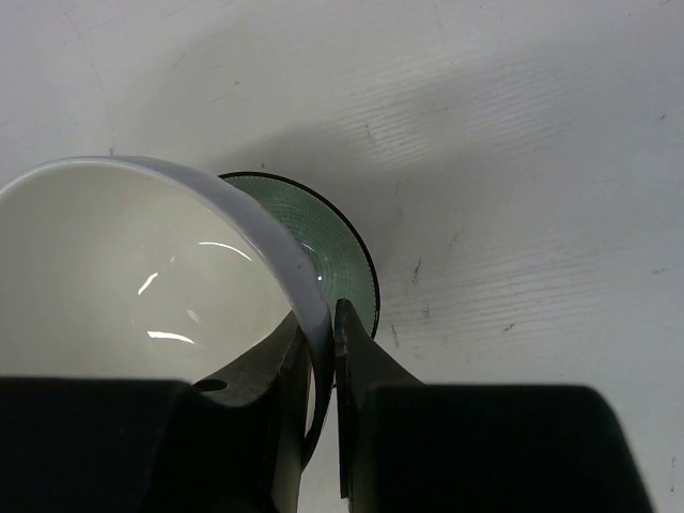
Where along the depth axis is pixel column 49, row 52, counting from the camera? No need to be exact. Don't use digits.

Twenty-four centimetres

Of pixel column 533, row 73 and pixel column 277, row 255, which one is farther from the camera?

Pixel column 533, row 73

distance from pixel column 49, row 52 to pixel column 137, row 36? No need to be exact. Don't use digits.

Six centimetres

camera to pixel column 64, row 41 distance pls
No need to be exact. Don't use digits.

Twenty-four centimetres

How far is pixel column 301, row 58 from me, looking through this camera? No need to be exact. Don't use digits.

Twenty-one centimetres

